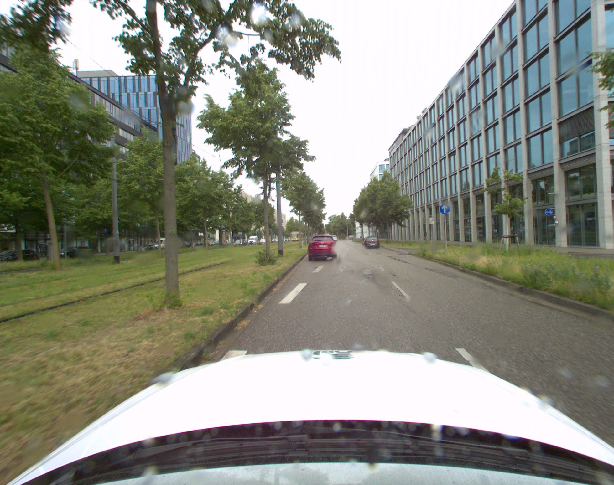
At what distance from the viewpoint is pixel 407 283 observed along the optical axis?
9.12 meters

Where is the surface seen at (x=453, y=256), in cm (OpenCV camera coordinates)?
(724, 67, 1459)

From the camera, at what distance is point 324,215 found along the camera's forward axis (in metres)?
64.2

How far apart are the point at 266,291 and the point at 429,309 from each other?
13.3 ft

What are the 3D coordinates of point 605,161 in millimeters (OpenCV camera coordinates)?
(21490, -5747, 20514)

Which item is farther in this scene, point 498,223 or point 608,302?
point 498,223

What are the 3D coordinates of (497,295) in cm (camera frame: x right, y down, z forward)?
(454, 124, 701)

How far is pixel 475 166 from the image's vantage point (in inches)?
1567

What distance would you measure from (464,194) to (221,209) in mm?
35091

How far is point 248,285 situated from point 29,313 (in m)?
4.52

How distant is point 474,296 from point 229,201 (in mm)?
40633

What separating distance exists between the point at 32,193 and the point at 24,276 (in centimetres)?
1573

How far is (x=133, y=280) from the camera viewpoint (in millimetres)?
11279

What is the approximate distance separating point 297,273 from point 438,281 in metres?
5.56

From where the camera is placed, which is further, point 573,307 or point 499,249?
point 499,249

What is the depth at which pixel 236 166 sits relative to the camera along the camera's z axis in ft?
46.7

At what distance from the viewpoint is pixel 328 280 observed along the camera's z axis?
34.7ft

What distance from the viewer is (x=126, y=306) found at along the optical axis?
21.7 ft

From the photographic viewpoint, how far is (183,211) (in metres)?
34.0

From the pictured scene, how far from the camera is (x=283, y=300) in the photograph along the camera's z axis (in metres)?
7.32

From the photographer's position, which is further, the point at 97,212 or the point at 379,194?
the point at 379,194

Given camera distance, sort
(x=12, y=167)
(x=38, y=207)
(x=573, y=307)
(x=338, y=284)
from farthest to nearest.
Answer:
(x=38, y=207), (x=12, y=167), (x=338, y=284), (x=573, y=307)

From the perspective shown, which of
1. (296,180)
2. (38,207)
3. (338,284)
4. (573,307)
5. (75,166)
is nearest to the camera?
(573,307)
